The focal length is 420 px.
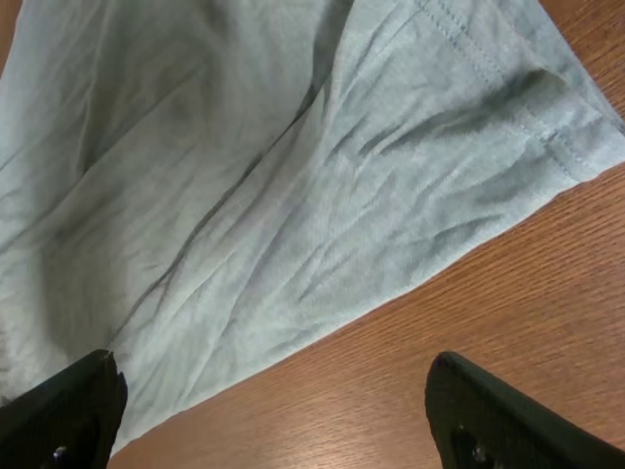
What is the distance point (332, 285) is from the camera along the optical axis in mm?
251

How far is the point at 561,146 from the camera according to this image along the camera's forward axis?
18.8cm

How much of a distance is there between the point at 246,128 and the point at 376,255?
10.6cm

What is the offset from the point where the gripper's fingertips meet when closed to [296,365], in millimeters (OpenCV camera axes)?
(-2, 52, 185)

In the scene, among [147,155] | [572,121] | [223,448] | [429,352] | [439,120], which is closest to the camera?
[572,121]

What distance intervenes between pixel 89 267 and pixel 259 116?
8.40 inches

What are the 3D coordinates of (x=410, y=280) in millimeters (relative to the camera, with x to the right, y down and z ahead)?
(52, 25, 231)

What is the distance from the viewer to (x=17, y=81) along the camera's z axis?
322 mm

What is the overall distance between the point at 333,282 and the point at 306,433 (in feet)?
0.385

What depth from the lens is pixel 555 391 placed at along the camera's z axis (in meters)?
0.217

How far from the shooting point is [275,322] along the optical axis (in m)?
0.275

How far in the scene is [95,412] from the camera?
90 millimetres

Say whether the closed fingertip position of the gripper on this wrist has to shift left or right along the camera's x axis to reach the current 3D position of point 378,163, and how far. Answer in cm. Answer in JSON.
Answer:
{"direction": "right", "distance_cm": 4.2}

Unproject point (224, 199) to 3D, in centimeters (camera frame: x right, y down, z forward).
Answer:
(-5.7, -2.2, 26.9)

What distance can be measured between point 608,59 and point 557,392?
152mm

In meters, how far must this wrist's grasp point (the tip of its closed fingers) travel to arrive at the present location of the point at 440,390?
0.040

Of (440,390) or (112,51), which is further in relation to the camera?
(112,51)

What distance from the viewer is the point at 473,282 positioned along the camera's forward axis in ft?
0.720

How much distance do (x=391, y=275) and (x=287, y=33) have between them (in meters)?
0.142

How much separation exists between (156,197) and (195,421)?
18.6cm

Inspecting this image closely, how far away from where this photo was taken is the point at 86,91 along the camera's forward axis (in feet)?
0.967

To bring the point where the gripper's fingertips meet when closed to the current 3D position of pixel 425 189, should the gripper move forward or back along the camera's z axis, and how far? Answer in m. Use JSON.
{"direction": "forward", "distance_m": 0.121}

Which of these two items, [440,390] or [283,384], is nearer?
[440,390]

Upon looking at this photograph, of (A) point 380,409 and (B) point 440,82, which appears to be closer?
(B) point 440,82

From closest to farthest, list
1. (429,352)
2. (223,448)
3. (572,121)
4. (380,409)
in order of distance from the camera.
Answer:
(572,121)
(429,352)
(380,409)
(223,448)

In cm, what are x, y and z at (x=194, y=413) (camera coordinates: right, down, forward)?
(-9.6, 14.6, 33.6)

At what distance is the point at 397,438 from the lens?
0.262 m
